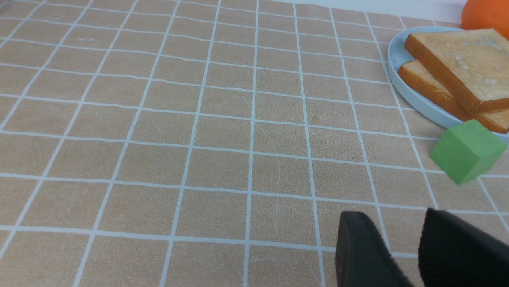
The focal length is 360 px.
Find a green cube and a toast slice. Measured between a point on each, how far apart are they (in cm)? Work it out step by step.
Green cube: pixel (469, 150), depth ≈ 27.5 cm
Toast slice: pixel (463, 56), depth ≈ 36.4 cm
Gap in the image plane ≈ 10.5 cm
Depth gap = 36.4 − 27.5 = 8.9 cm
Total distance = √(gap in the image plane² + depth gap²) = √(10.5² + 8.9²) = 13.8 cm
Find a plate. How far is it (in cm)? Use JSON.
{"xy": [400, 57], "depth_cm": 41.9}
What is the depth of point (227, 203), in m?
0.254
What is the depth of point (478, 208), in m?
0.283
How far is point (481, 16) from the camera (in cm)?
44.8
